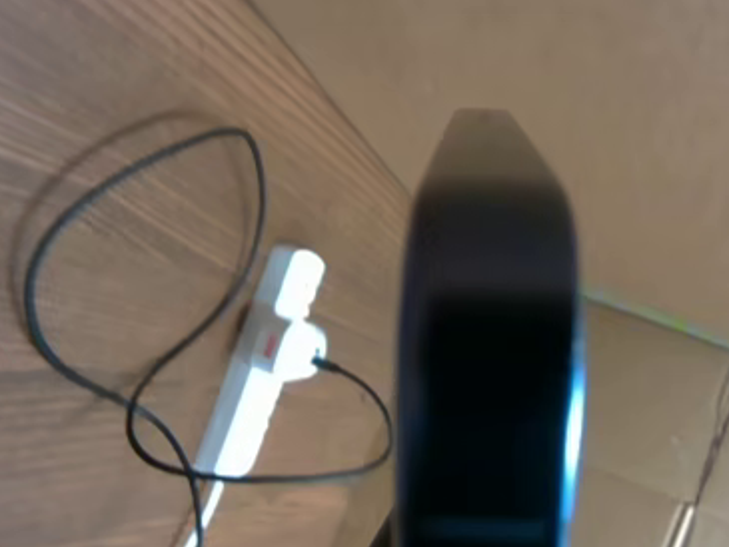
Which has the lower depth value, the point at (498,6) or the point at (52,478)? the point at (498,6)
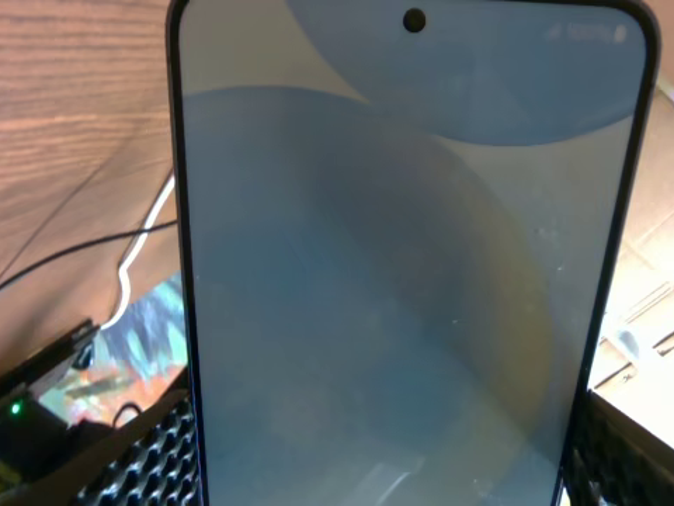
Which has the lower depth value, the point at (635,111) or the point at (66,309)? the point at (635,111)
